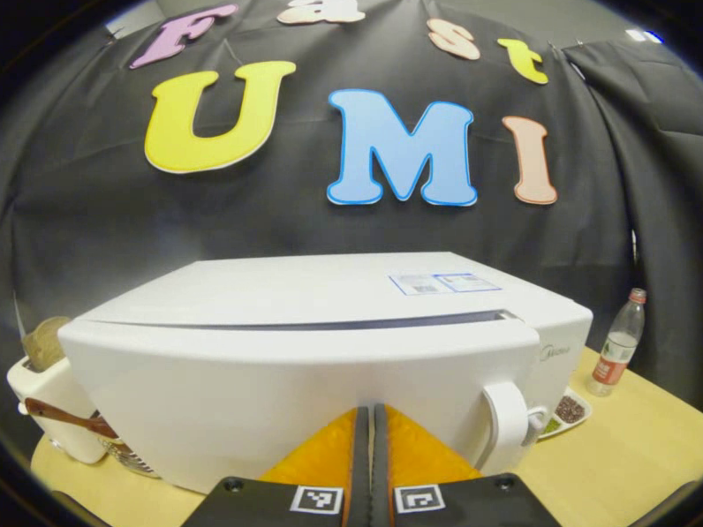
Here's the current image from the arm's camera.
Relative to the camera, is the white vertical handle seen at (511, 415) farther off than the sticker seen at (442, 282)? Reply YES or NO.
NO.
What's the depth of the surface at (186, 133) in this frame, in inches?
Around 19.0in.
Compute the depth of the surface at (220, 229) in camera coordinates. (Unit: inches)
Around 21.7in.
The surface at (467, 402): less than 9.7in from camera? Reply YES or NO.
YES.
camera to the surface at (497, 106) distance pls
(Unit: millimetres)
Around 622mm.
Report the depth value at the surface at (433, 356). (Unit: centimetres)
Around 13.1cm.
